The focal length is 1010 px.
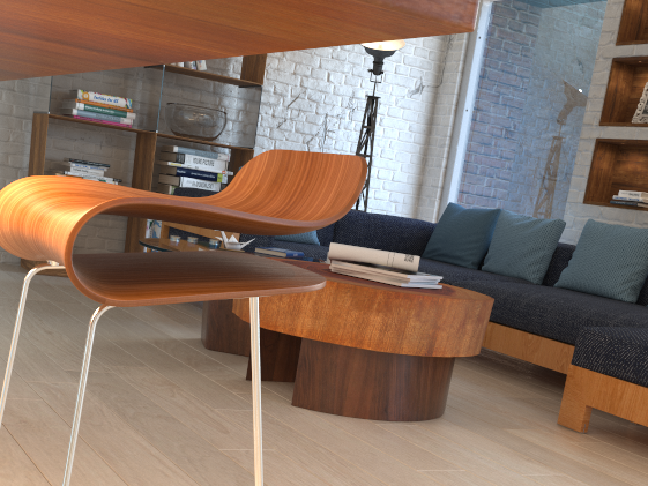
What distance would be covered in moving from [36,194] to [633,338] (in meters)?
2.70

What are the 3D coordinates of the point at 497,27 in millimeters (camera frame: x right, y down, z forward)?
(1202, -1467, 7377)

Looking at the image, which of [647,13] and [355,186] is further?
[647,13]

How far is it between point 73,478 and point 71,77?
4592 mm

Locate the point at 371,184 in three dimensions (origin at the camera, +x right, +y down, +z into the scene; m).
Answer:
(0.35, -0.41, 7.57)

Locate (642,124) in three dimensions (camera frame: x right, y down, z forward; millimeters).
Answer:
(1733, -629, 5689)

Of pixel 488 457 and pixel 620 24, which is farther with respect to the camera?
pixel 620 24

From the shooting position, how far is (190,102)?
22.5ft

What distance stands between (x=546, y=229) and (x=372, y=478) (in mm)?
3334

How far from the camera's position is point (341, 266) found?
3.62 metres

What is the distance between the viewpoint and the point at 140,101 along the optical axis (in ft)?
21.8

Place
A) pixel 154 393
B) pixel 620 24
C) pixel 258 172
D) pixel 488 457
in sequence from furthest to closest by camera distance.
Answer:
pixel 620 24 → pixel 154 393 → pixel 488 457 → pixel 258 172

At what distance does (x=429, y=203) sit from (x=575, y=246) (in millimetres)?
2050

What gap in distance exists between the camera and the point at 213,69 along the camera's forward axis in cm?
690

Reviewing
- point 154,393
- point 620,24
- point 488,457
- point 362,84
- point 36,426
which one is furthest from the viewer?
point 362,84

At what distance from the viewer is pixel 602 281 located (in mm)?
5110

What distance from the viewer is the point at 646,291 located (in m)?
5.07

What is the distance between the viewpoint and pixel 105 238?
21.8ft

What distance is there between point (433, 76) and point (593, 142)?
6.51 feet

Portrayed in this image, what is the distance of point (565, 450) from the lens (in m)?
3.34

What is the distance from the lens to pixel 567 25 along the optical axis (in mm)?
6742

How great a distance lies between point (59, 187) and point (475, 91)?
6.37 meters
